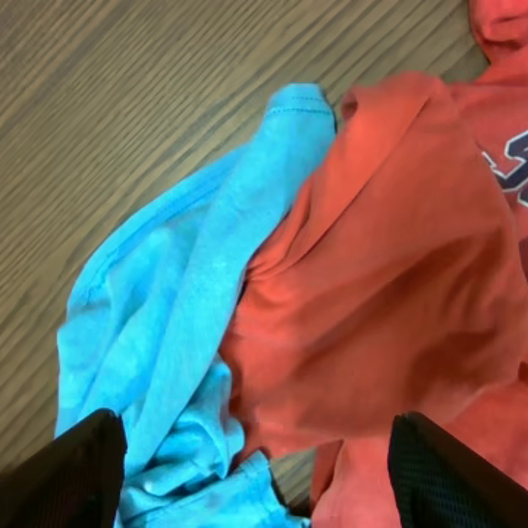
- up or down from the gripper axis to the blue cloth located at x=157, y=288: down
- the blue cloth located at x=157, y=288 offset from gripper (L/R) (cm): 5.3 to the left
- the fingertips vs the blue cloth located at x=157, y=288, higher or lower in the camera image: lower
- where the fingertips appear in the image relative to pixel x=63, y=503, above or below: above
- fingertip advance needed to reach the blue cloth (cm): 15.3
